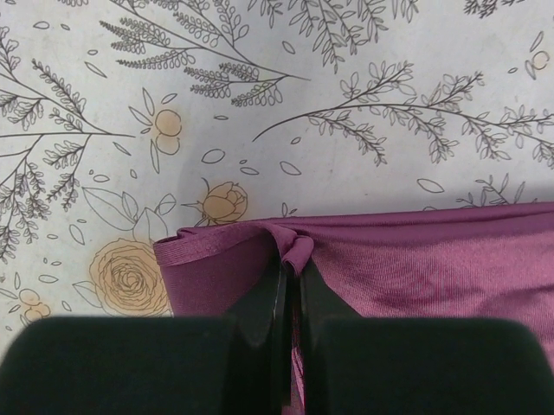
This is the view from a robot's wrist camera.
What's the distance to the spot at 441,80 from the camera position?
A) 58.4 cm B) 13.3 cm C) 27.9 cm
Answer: B)
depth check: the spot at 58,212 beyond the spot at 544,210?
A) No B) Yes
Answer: B)
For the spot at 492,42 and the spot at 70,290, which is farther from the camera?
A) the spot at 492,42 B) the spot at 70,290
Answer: B)
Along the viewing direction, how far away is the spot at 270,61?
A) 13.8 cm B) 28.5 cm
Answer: A)
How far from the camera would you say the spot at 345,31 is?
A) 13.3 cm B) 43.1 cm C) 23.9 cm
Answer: A)
